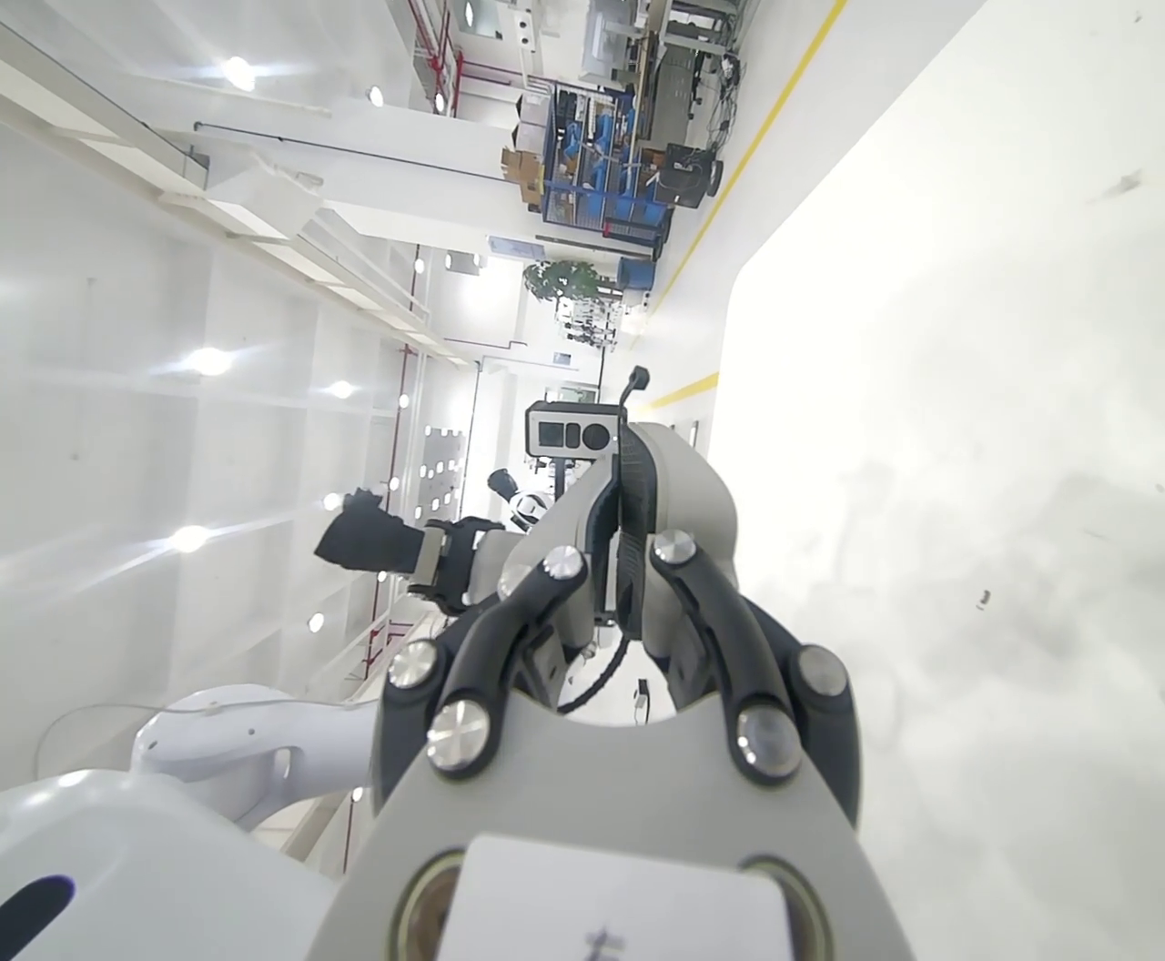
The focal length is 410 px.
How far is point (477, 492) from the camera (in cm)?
740.8
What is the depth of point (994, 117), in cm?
25.0
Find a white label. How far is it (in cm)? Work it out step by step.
Pixel: (628, 898)
Endpoints: (453, 898), (785, 898)
Size in pixels = 785 − 453 = 332 px
Physical size ≈ 3.4 cm
Depth = focal length × physical size / size in pixels = 410 × 3.4 / 332 = 4.2 cm
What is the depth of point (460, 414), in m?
7.452
